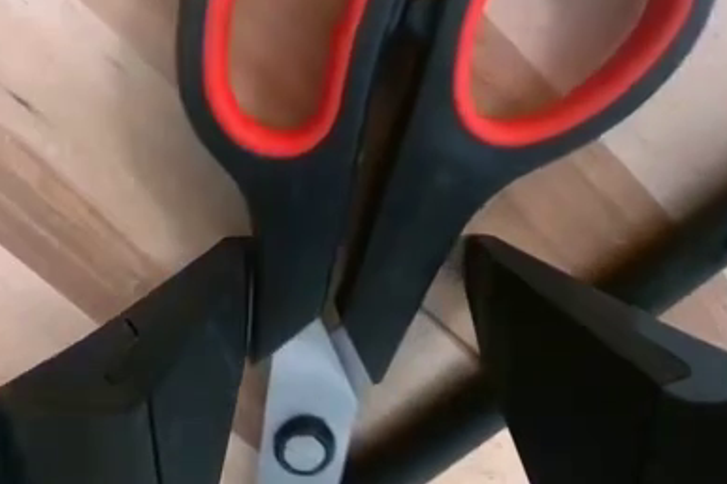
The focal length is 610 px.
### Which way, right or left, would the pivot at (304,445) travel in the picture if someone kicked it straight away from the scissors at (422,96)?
left

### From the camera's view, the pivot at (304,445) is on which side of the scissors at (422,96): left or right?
left

